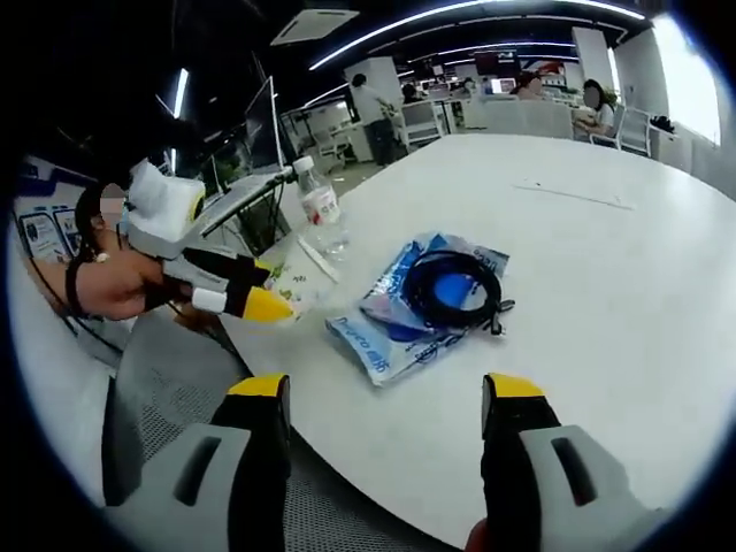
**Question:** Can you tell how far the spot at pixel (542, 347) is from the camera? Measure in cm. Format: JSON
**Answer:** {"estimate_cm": 19.0}

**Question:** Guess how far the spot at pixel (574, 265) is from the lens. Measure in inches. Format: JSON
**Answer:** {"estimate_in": 9.7}

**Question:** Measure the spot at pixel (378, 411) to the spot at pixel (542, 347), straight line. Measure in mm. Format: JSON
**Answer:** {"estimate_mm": 169}

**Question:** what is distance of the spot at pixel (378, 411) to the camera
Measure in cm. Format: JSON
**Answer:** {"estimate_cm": 19.8}

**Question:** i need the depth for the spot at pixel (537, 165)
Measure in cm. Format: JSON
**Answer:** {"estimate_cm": 52.1}

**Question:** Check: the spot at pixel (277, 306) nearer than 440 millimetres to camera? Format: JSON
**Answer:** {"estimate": true}

